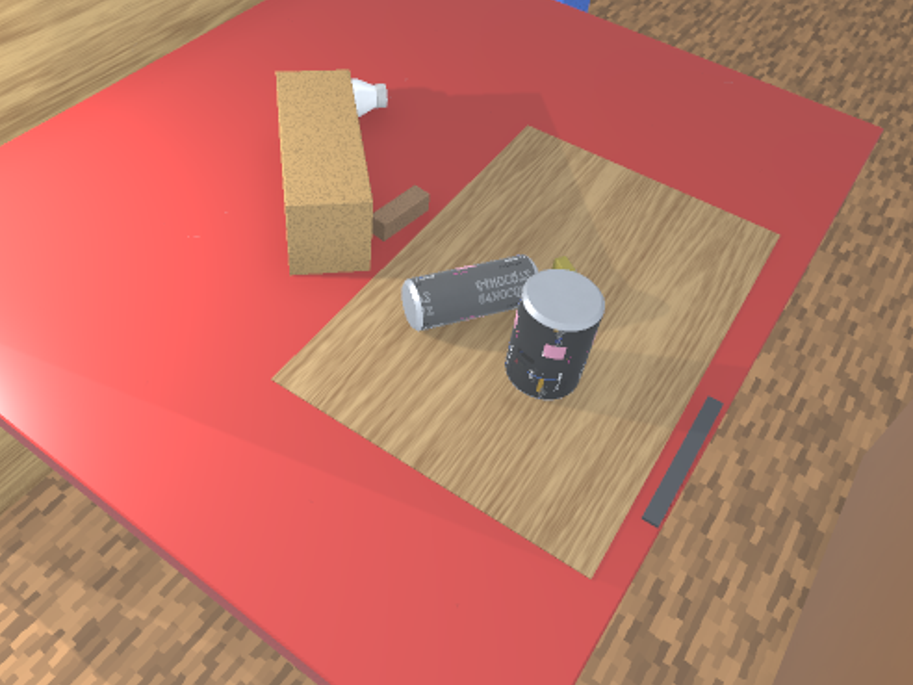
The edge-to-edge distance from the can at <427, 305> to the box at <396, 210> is 9.3 centimetres.
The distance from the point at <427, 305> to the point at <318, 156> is 19.9 centimetres.
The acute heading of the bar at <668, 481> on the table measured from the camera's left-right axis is 58°.
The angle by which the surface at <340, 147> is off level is 0°.
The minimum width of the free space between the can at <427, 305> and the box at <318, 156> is 5.8 centimetres.
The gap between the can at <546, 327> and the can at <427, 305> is 3.2 centimetres.
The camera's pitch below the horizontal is 50°.
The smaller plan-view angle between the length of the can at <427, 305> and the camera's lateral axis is 22°.
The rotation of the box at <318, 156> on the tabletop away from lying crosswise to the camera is 79°.
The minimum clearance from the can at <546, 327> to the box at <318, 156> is 17.7 centimetres.
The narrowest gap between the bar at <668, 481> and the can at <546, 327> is 10.8 centimetres.
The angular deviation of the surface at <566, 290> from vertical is 90°.
